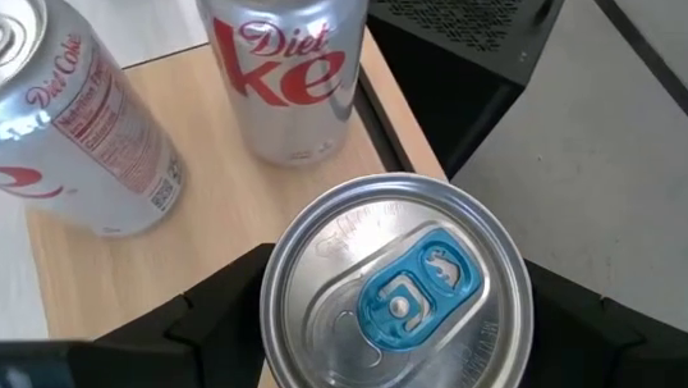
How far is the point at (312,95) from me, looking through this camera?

16.8 centimetres

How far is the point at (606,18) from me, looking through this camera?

144.4 centimetres

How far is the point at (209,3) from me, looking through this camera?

13.8 centimetres

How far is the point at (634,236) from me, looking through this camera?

119.0 centimetres

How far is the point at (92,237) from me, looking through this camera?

21.8 centimetres

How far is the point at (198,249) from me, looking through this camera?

22.0 centimetres

